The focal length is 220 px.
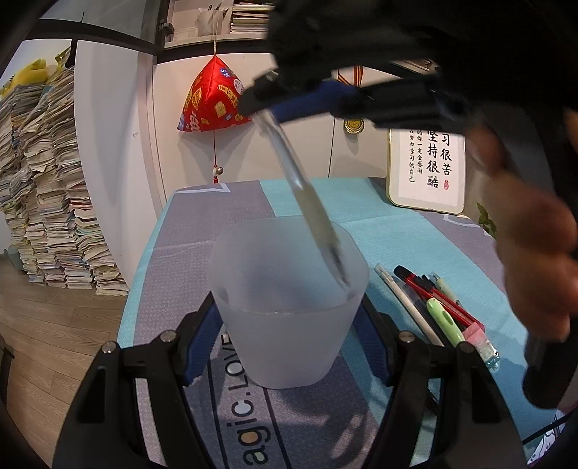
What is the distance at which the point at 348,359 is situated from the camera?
0.480 feet

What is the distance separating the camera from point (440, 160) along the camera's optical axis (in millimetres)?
348

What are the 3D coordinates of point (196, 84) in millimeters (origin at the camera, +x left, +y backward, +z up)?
(206, -371, 332)

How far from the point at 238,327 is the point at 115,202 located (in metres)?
0.659

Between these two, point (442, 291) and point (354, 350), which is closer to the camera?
point (354, 350)

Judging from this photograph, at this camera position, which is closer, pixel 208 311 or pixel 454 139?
pixel 208 311

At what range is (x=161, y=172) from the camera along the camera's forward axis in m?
0.551

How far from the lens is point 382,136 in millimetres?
641

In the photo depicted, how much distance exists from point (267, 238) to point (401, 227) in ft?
0.858

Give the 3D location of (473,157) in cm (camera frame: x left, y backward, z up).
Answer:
(-75.0, -63.5, 32.0)

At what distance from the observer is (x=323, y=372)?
122 millimetres

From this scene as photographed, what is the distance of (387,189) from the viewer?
367 mm

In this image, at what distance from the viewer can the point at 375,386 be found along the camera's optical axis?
0.409ft

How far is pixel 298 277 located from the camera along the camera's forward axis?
0.131 meters

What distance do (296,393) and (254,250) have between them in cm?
10.2

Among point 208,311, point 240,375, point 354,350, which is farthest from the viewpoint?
point 354,350

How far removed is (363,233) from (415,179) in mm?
181
